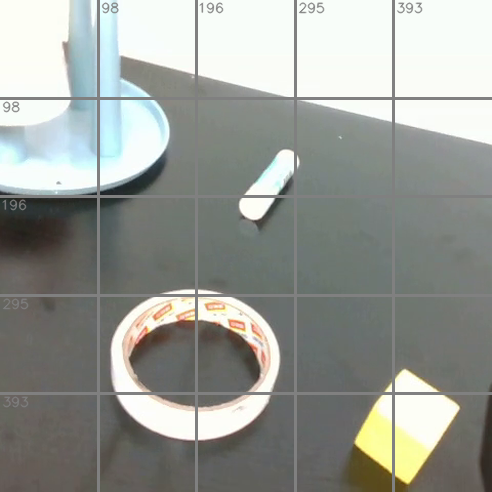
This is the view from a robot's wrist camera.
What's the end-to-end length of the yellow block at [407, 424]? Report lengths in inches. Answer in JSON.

{"answer_in": 1.9}

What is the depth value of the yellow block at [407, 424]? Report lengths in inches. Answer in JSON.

{"answer_in": 11.9}

